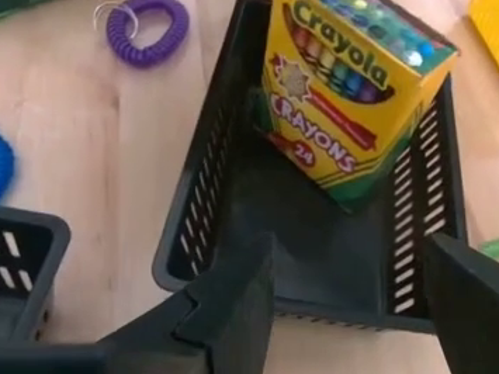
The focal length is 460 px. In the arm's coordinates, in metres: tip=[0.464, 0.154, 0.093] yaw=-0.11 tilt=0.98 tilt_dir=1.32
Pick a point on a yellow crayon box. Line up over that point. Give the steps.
Yellow crayon box: pixel (347, 72)
Spot straight below the gripper: (309, 320)
Gap right in the image ≈ 0.006 m
Gap up in the image ≈ 0.087 m
Image right, in the arm's axes = (cos(yaw), sin(yaw)) = (cos(-0.11), sin(-0.11)) = (0.994, -0.110)
Image up, in the arm's axes = (-sin(yaw), cos(yaw)) = (0.110, 0.994)
Move = gap right × image right + gap up × image up = 0.006 × (0.994, -0.110) + 0.087 × (0.110, 0.994) = (0.016, 0.086) m
New position = tip + move = (0.464, 0.154) + (0.016, 0.086) = (0.480, 0.240) m
Distance to move = √(0.016² + 0.086²) = 0.087 m
Lined up before the move (within 0.02 m)? 0.087 ≥ 0.02, so no
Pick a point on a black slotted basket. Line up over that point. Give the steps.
Black slotted basket: pixel (200, 183)
Spot straight below the gripper: (309, 320)
Gap right in the image ≈ -0.045 m
Gap up in the image ≈ 0.050 m
Image right, in the arm's axes = (cos(yaw), sin(yaw)) = (cos(-0.11), sin(-0.11)) = (0.994, -0.110)
Image up, in the arm's axes = (-sin(yaw), cos(yaw)) = (0.110, 0.994)
Move = gap right × image right + gap up × image up = -0.045 × (0.994, -0.110) + 0.050 × (0.110, 0.994) = (-0.039, 0.055) m
New position = tip + move = (0.464, 0.154) + (-0.039, 0.055) = (0.425, 0.209) m
Distance to move = √((-0.039)² + 0.055²) = 0.067 m
Lined up before the move (within 0.02 m)? 0.067 ≥ 0.02, so no
